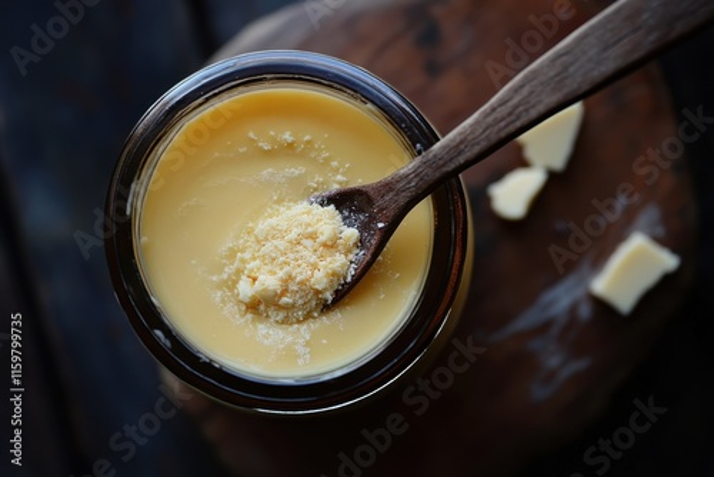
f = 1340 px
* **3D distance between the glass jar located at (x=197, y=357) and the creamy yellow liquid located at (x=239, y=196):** 3.7 cm
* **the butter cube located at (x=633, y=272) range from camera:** 34.6 cm
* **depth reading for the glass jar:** 29.3 cm
